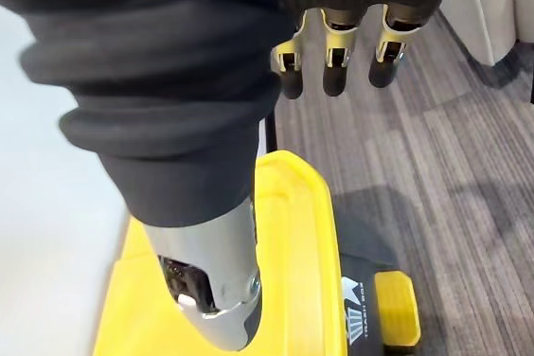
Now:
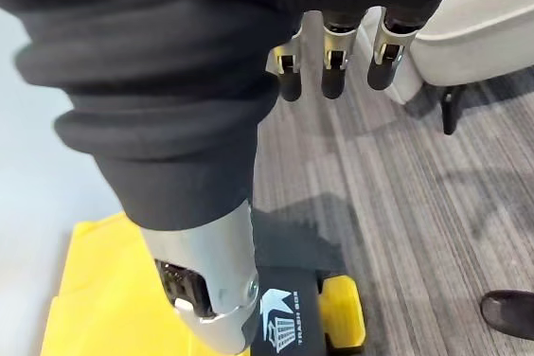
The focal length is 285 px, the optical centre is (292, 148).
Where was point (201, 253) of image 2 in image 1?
on the gripper
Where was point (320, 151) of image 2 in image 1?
[381, 127]
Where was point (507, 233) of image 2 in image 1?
out of view
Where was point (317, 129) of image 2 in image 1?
[376, 105]
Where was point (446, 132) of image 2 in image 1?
out of view
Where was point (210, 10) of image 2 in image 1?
on the gripper
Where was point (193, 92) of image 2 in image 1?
on the gripper
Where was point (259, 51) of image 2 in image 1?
on the gripper
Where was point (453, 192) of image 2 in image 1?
out of view
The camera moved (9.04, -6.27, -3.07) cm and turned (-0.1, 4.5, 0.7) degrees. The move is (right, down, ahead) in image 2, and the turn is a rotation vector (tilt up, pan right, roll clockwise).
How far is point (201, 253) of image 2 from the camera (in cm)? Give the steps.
In image 1: it moves with the camera, so can't triangulate
Depth ≈ 6.7 cm
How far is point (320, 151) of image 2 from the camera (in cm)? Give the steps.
In image 1: (381, 127)
Lens distortion: small
Without the rotation = (381, 127) rotated by (0.1, -4.5, -0.7) degrees = (357, 126)
Disparity in x = 357 - 320 = 37 px
Pixels from centre = 357 - 292 = 65 px
Depth = (focal length · move right - pixels from centre · move ahead) / disparity = (285 · 9.04 - 65 · (-3.07)) / 37 = (2576.4 - (-199.55)) / 37 = 2775.95 / 37 = 75.0 cm
